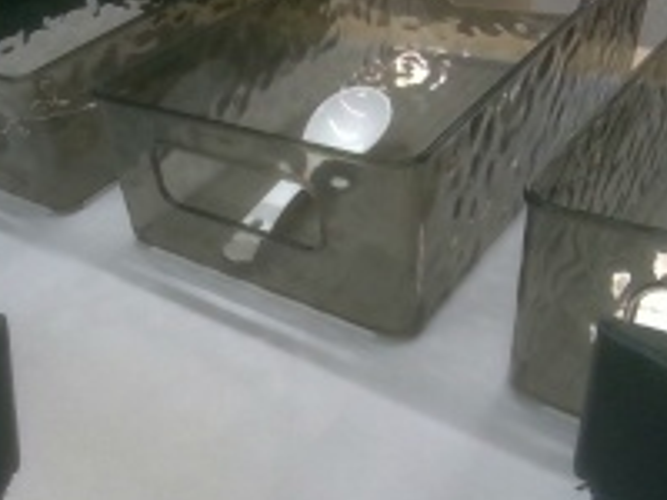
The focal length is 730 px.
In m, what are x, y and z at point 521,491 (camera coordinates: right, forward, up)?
(0.056, 0.222, -0.073)

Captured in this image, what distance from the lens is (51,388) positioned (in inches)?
10.40

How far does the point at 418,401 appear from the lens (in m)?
0.253

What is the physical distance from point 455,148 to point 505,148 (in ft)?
0.167

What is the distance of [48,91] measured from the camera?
0.334 metres

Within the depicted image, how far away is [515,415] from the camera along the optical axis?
0.246m

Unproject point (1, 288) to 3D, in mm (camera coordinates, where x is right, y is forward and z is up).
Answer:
(-153, 317, -17)

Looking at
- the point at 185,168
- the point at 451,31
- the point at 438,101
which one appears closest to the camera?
the point at 185,168

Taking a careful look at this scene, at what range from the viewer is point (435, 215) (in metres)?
0.256

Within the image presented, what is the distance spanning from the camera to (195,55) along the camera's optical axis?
1.145 ft

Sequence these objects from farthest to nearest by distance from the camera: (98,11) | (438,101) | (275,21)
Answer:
(98,11)
(438,101)
(275,21)

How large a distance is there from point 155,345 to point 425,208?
0.388 feet

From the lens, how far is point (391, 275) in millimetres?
258

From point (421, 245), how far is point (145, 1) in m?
0.406

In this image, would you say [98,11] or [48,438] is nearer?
[48,438]

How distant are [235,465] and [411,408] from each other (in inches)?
2.49

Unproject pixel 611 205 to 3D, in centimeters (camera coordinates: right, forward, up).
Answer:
(10.6, 30.1, 1.7)

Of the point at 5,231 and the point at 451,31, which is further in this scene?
the point at 451,31

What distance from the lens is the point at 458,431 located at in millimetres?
242

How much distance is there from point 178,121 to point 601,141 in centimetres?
14.8

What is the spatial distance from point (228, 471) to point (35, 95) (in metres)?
0.205

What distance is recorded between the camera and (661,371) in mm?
86

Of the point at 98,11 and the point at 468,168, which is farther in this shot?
the point at 98,11
